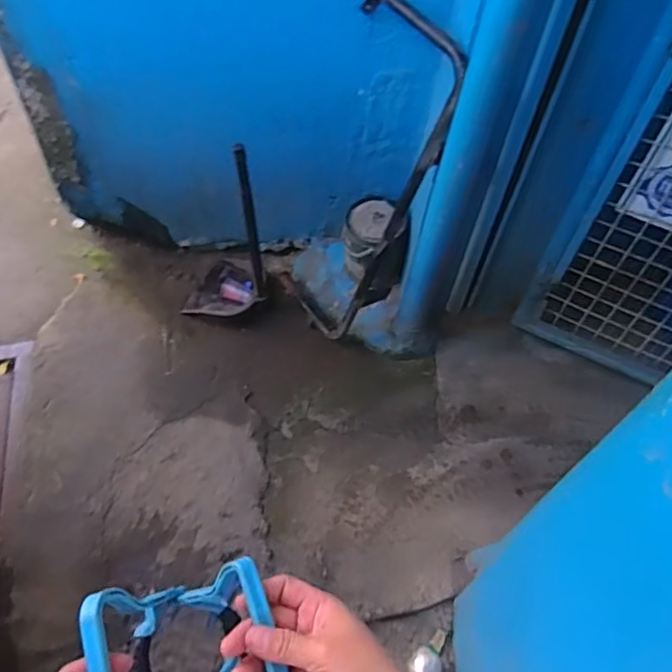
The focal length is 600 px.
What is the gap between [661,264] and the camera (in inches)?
53.75

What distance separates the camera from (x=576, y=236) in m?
1.409

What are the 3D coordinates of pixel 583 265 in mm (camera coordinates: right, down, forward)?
(608, -173, 1471)

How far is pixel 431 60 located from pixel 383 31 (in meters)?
0.149

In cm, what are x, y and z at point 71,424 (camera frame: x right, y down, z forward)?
(-69.9, 23.5, 156.5)

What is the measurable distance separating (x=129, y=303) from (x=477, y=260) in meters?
1.045

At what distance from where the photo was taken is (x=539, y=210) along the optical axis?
54.45 inches

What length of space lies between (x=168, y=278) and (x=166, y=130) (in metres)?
0.482

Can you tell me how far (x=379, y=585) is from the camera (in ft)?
4.508

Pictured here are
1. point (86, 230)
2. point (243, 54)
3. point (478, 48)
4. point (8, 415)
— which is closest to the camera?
point (478, 48)

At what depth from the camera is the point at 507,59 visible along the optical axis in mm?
1028

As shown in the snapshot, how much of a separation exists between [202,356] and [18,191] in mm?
991

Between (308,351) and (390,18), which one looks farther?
(308,351)

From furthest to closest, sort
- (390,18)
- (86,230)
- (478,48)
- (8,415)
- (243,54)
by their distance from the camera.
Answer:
1. (86,230)
2. (8,415)
3. (243,54)
4. (390,18)
5. (478,48)

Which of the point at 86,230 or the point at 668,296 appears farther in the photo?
the point at 86,230

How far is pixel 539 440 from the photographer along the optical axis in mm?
1557

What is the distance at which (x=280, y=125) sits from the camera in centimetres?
156.9

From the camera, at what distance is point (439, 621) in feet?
4.358

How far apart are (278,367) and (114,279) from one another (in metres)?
0.629

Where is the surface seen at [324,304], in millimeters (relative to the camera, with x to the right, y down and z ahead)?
(-35, -96, 1815)

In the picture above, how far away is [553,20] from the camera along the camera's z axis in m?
1.038

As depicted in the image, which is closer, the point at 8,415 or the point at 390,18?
the point at 390,18

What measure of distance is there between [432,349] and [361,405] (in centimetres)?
27.1
